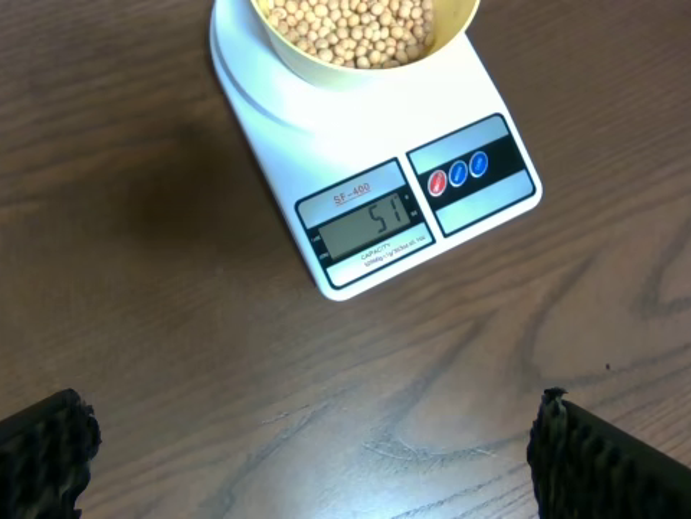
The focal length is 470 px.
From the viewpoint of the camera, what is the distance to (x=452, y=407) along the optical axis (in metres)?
0.28

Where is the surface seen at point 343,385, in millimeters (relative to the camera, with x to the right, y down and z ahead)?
(-2, 73, 271)

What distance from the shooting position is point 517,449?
0.28 m

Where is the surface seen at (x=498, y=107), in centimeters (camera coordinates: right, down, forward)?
(9.3, -9.3, 29.1)

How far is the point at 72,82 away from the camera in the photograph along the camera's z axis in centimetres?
28.0

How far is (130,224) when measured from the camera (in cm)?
27.0

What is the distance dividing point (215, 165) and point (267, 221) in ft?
0.16

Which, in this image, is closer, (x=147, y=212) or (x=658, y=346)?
(x=147, y=212)

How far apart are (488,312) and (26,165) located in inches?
11.52

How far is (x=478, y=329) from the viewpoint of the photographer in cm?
28.8

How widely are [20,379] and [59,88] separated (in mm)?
175

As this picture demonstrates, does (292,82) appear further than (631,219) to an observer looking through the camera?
No

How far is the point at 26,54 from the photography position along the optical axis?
279 millimetres

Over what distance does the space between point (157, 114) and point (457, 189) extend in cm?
18.9

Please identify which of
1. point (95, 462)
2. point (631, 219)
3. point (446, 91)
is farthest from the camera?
point (631, 219)

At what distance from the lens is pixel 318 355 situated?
27.2 centimetres

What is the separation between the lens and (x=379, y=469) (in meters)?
0.27

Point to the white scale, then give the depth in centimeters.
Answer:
(285, 117), 26.1 centimeters
